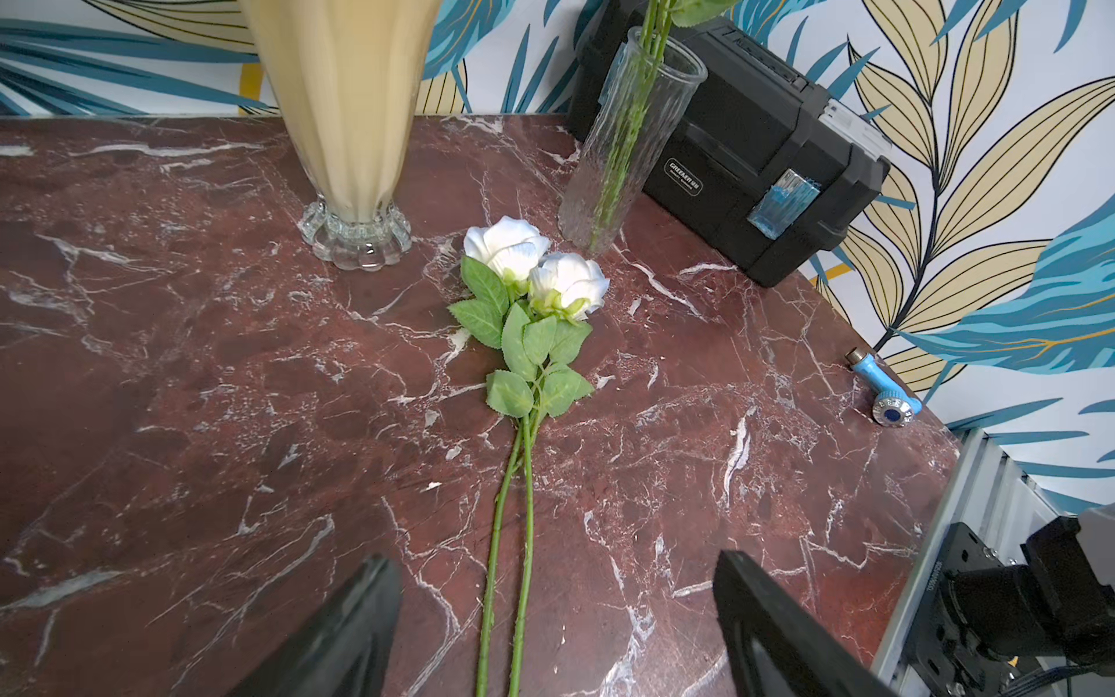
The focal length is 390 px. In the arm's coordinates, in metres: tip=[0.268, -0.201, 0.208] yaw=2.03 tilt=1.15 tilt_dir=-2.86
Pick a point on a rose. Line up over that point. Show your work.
Rose: at (567, 286)
Where the gripper would land: (444, 624)
Gap right in the picture ≈ 0.062 m
Gap up in the picture ≈ 0.241 m
Picture right, in the arm's axes = (cos(yaw), sin(yaw)) = (cos(2.03), sin(2.03)) = (-0.443, 0.896)
Picture up, in the arm's axes = (-sin(yaw), cos(yaw)) = (-0.896, -0.443)
Move = gap right * picture right + gap up * picture up = 0.062 * (-0.443, 0.896) + 0.241 * (-0.896, -0.443) = (-0.243, -0.051) m
Target = tip + move = (0.268, -0.201) + (-0.243, -0.051) = (0.025, -0.252) m
Length of the move = sqrt((-0.243)^2 + (-0.051)^2) = 0.248 m
Lined up to begin with (within 0.02 m)? 0.248 >= 0.02, so no
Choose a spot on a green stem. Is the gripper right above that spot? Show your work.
Green stem: at (509, 473)
Where the gripper would land: (444, 624)
Gap right in the picture ≈ 0.032 m
Gap up in the picture ≈ 0.091 m
Picture right, in the arm's axes = (cos(yaw), sin(yaw)) = (cos(2.03), sin(2.03)) = (-0.443, 0.896)
Picture up, in the arm's axes = (-sin(yaw), cos(yaw)) = (-0.896, -0.443)
Move = gap right * picture right + gap up * picture up = 0.032 * (-0.443, 0.896) + 0.091 * (-0.896, -0.443) = (-0.096, -0.012) m
Target = tip + move = (0.268, -0.201) + (-0.096, -0.012) = (0.172, -0.213) m
Length of the move = sqrt((-0.096)^2 + (-0.012)^2) = 0.097 m
Lined up (within 0.02 m)? 0.097 >= 0.02, so no
